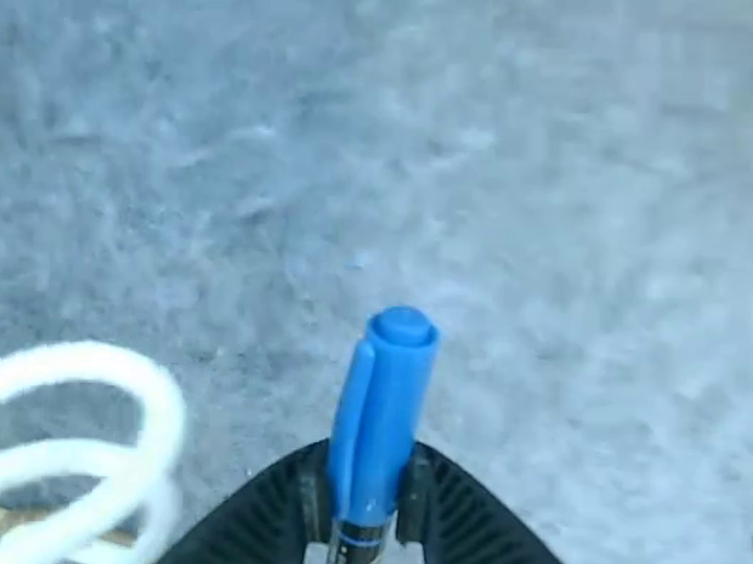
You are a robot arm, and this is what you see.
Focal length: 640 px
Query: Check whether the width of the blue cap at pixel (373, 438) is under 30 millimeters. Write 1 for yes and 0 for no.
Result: 1
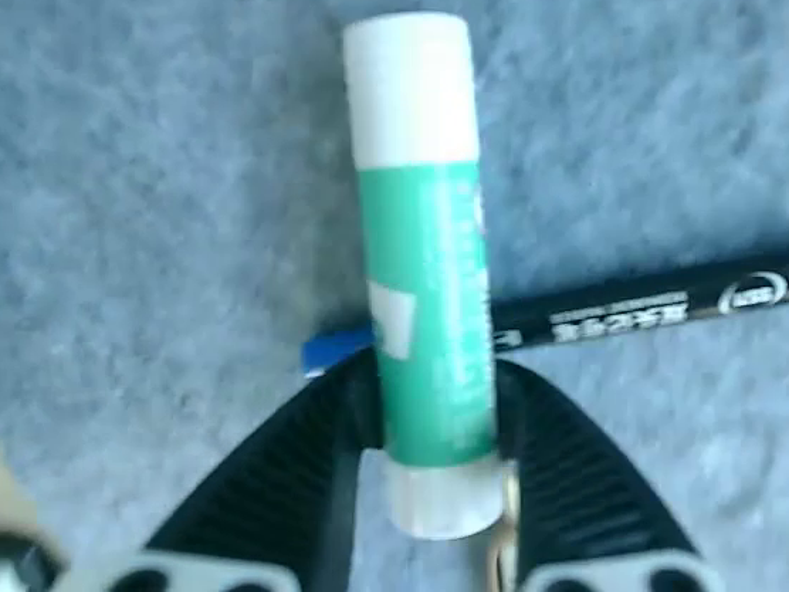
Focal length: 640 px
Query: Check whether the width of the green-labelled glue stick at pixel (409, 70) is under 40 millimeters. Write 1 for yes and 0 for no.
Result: 1
